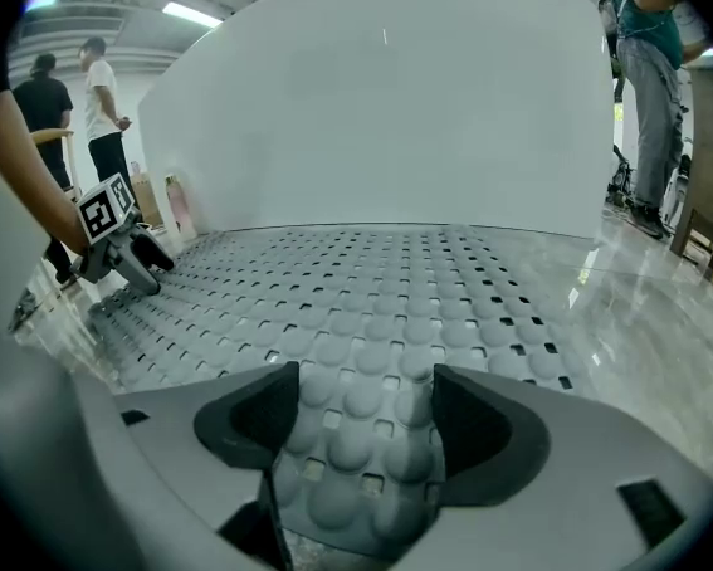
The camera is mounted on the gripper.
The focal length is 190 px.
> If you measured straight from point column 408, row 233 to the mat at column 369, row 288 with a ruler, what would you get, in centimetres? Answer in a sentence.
The straight-line distance between point column 408, row 233 and the mat at column 369, row 288 is 21.1 cm.
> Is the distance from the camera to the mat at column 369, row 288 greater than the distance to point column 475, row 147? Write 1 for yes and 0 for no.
0
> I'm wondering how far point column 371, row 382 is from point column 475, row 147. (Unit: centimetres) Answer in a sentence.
Point column 371, row 382 lies at a distance from point column 475, row 147 of about 39.2 cm.
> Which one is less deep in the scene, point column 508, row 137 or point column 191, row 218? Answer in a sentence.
Between point column 508, row 137 and point column 191, row 218, the one that comes first in depth is point column 508, row 137.
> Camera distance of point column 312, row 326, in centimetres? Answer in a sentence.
Seen from the camera, point column 312, row 326 lies at a depth of 13.2 cm.
